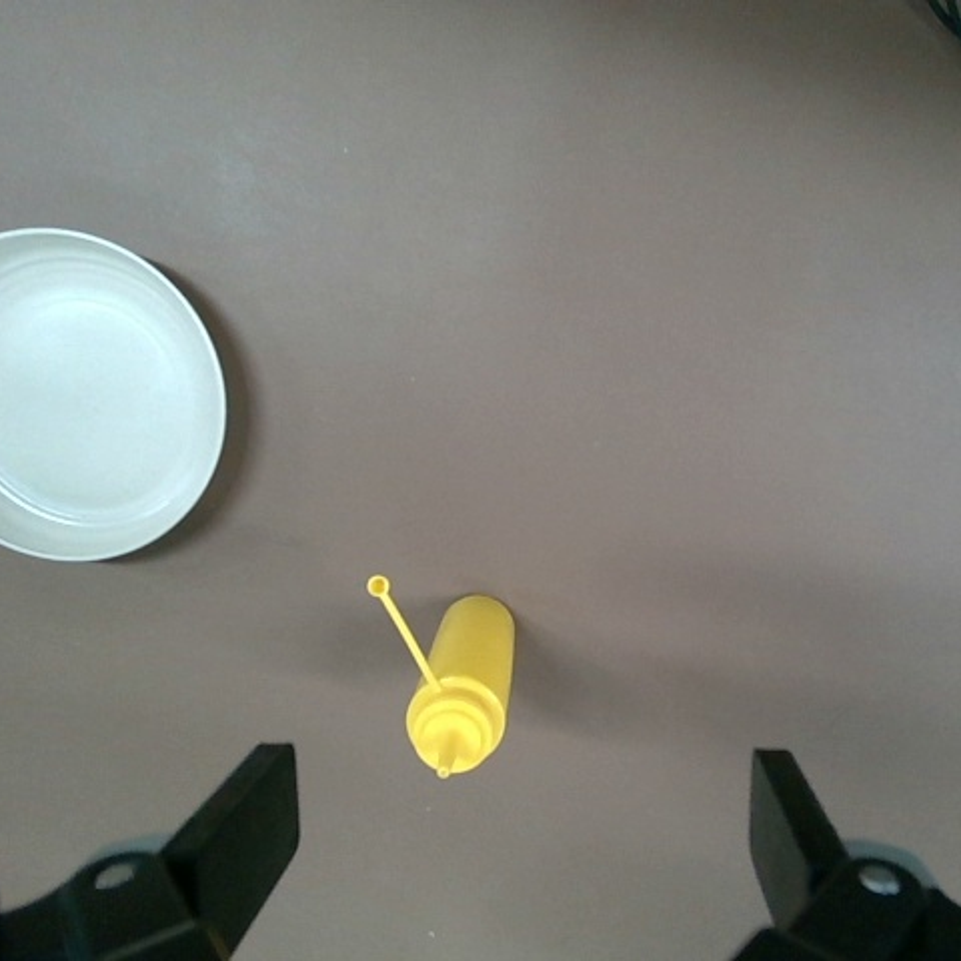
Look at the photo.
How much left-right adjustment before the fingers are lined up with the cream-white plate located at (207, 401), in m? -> 0.216 metres left.
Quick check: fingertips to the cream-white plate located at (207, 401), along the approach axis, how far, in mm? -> ~322 millimetres.
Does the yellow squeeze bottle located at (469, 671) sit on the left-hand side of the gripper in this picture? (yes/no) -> Yes.
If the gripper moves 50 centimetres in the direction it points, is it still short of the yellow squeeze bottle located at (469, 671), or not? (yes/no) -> No.
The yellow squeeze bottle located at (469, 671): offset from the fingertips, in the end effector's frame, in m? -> 0.043 metres left; 0.059 metres down; 0.217 metres forward.
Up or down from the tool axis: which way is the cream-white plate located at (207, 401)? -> Up.
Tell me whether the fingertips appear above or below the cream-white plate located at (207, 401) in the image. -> Below.
